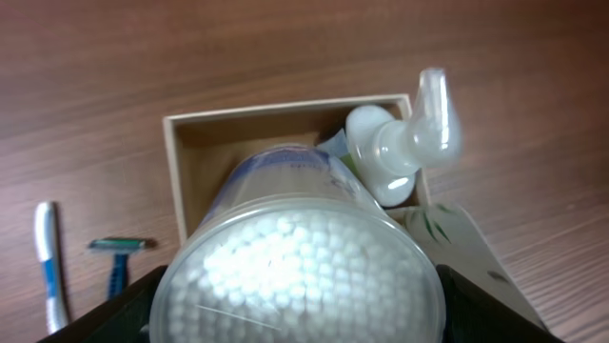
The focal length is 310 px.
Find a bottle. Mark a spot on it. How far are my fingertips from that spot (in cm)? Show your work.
Where the fingertips would meet: at (302, 281), depth: about 9.5 cm
Bottle: at (396, 147), depth: about 20.1 cm
Ahead = object depth - fingertip depth = 20.1 - 9.5 = 10.6 cm
Right of the fingertips: about 6.0 cm
Down from the fingertips: about -5.0 cm
Straight-line distance = sqrt(ahead^2 + right^2 + down^2) = sqrt(10.6^2 + 6.0^2 + (-5.0)^2) = 13.2 cm
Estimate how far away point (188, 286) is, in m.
0.08
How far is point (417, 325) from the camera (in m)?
0.09
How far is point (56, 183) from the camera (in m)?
0.27
